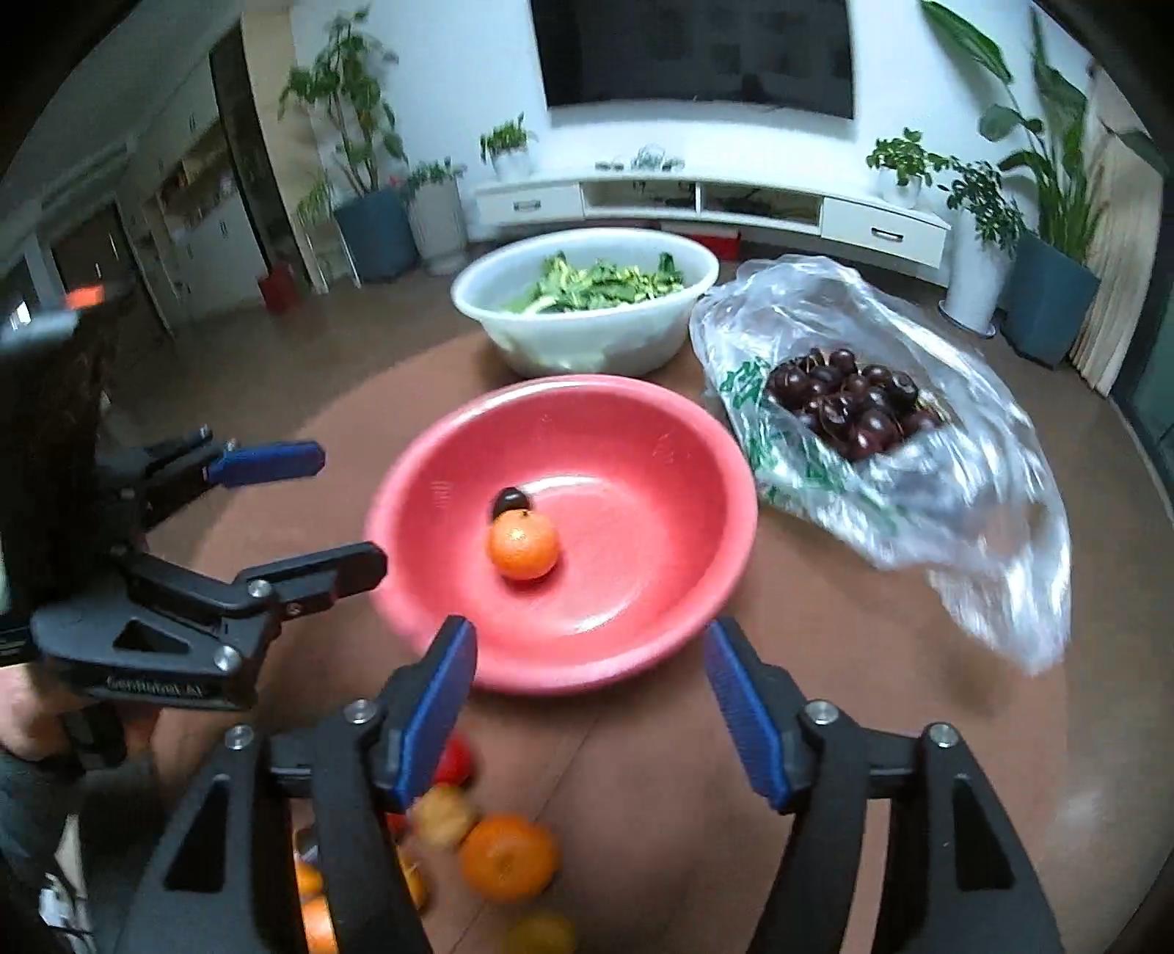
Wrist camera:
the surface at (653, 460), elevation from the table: 2.2 centimetres
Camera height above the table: 21.5 centimetres
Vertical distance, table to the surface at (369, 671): 0.0 centimetres
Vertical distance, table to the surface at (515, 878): 2.9 centimetres
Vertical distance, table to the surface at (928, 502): 4.8 centimetres
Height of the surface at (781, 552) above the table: 0.0 centimetres
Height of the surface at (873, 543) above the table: 3.7 centimetres
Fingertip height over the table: 9.3 centimetres
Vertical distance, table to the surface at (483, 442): 3.9 centimetres
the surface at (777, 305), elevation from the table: 8.6 centimetres
